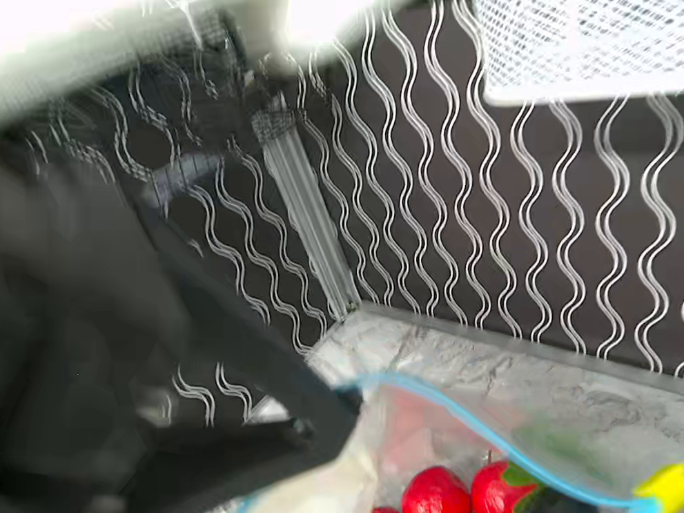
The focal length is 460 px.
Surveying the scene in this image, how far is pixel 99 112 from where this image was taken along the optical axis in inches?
20.71

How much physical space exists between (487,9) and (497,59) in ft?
0.084

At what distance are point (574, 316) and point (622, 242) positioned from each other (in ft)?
0.363

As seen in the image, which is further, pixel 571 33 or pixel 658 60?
pixel 571 33

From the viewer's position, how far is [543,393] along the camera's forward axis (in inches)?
17.93

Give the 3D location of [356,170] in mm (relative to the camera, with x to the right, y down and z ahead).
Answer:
(24, -104, 622)

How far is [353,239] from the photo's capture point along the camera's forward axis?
70.2 cm

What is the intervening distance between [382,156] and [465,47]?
16.9cm

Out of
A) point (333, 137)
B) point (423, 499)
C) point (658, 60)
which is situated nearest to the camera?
point (658, 60)

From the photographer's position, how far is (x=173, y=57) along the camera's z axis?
547 mm

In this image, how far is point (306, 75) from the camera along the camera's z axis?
23.42 inches

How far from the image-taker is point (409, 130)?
533 millimetres

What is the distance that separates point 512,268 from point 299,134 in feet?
1.085

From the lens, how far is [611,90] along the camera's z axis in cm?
23.5

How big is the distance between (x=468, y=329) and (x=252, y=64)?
1.249 ft

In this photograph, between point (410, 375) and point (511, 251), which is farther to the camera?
point (410, 375)

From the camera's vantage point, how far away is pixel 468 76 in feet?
1.483

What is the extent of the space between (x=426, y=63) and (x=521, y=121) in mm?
112

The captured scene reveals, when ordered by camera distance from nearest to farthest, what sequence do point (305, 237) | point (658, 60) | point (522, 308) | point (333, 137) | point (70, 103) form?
point (658, 60) → point (70, 103) → point (522, 308) → point (333, 137) → point (305, 237)

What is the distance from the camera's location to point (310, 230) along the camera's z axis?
2.307 feet

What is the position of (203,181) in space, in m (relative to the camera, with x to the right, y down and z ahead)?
(-0.161, -0.082, 0.611)

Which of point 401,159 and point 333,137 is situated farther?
point 333,137

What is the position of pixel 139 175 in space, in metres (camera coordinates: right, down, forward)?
(-0.210, -0.078, 0.555)
